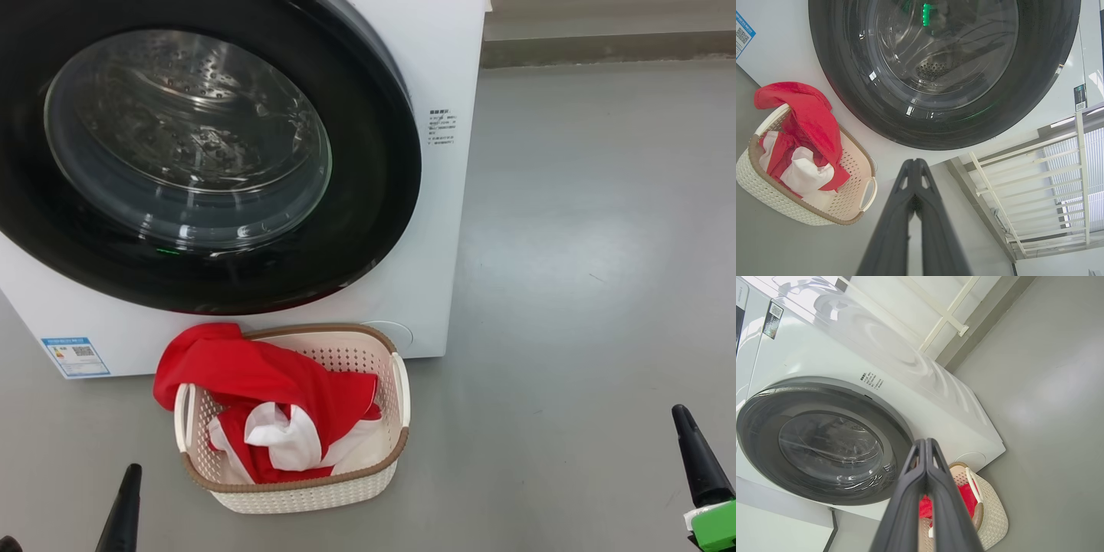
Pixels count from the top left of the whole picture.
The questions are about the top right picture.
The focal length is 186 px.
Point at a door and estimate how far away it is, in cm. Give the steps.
Position in the image: (1052, 77)
Opposite edges: (825, 75), (1059, 75)
Size in pixels = 1059 - 825 = 234 px
Actual size: about 47.8 cm
Depth = focal length * actual size / size in pixels = 186 * 47.8 / 234 = 38.0 cm
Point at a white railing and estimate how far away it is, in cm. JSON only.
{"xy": [1084, 185], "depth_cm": 166.2}
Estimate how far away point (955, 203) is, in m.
1.556
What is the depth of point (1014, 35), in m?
0.350
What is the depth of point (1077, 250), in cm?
209.3
